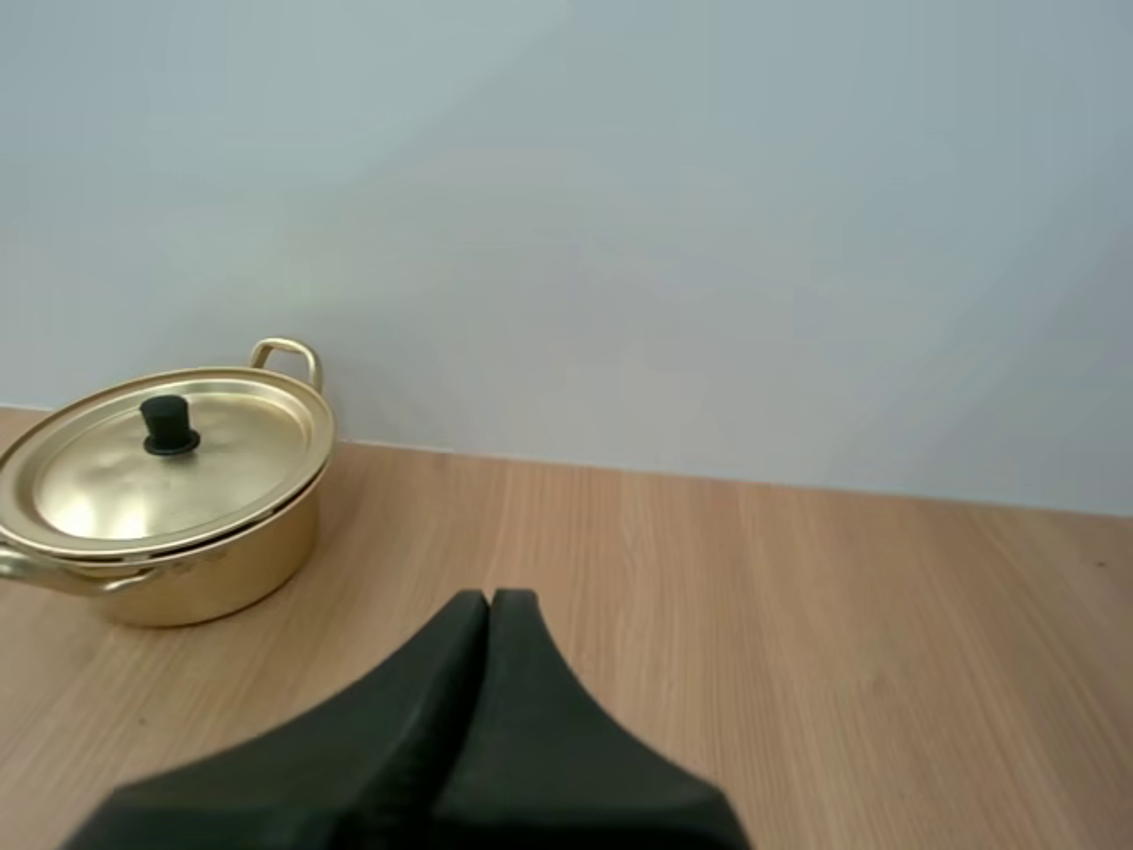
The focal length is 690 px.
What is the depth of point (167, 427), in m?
0.357
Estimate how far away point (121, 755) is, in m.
0.305
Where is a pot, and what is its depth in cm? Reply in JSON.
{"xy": [160, 500], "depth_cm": 33.6}
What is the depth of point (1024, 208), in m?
0.379
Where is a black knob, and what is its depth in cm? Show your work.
Position in the image: (163, 411)
Edge pixels: (167, 395), (172, 453)
Size in pixels = √((172 - 167)² + (453 - 395)²) = 58 px
Actual size ≈ 3.1 cm
Distance from the camera = focal length · actual size / size in pixels = 690 · 3.1 / 58 = 36.9 cm
